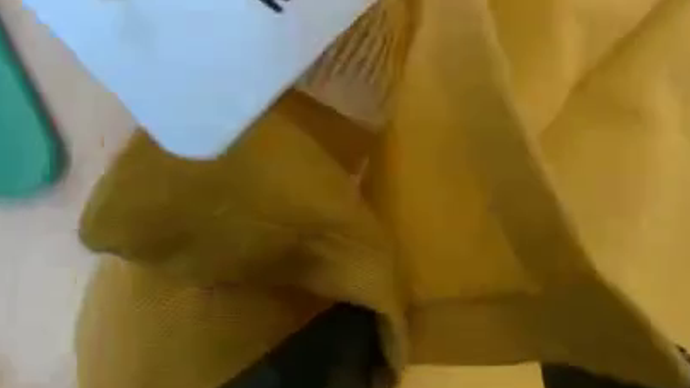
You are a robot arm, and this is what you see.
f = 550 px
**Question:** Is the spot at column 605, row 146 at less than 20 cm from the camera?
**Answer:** Yes.

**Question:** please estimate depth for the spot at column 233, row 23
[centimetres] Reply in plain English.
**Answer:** That's 7.6 cm.

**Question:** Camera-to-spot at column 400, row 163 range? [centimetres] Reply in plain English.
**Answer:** 10.5 cm.

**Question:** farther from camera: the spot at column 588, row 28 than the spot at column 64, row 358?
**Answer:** No.

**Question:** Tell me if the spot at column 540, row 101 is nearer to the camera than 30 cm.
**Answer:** Yes.

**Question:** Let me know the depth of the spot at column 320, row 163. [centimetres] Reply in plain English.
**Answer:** Its depth is about 10.5 cm.

